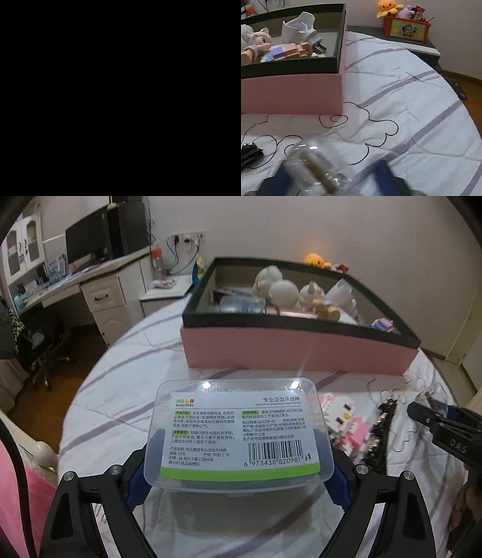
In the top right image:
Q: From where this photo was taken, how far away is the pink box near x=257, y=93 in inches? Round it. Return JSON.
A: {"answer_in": 5}
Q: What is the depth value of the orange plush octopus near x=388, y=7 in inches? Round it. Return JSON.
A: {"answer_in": 38}
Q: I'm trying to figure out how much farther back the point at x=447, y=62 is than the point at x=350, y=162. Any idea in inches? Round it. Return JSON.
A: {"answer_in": 52}
